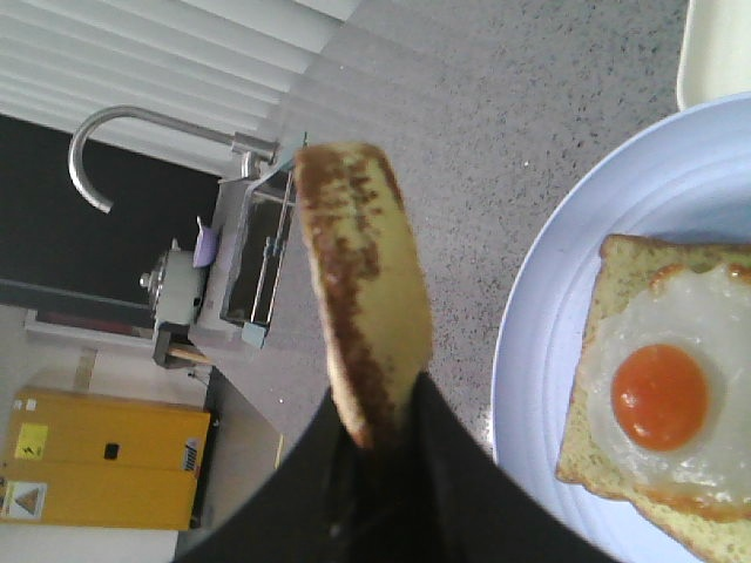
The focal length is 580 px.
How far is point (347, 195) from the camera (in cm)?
10.2
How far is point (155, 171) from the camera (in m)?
1.907
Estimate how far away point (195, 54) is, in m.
1.173
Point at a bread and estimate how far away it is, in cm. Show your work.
Pixel: (369, 284)
Edge pixels: (342, 143), (398, 444)
Apparent size = sqrt((398 - 342)^2 + (444 - 143)^2) = 306 px
Physical size: about 5.5 cm
Depth = focal length * physical size / apparent size = 580 * 5.5 / 306 = 10.4 cm
